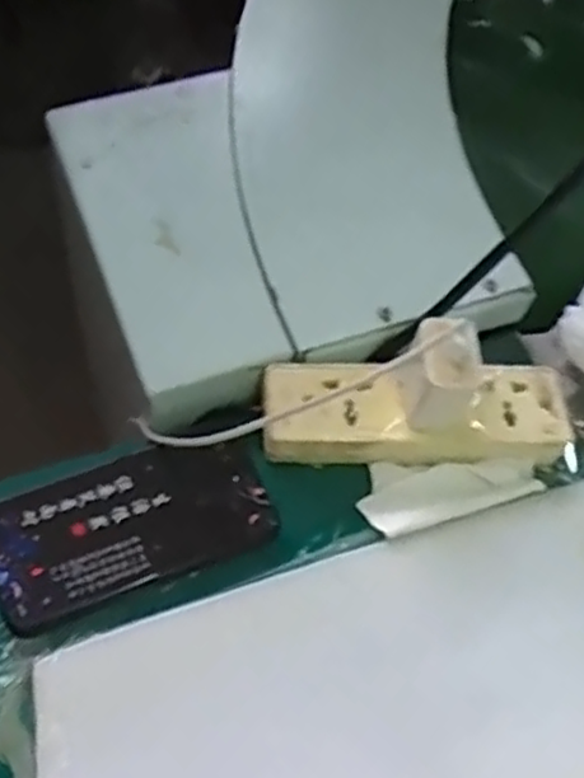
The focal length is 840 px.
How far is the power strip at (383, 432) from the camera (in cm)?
47.4
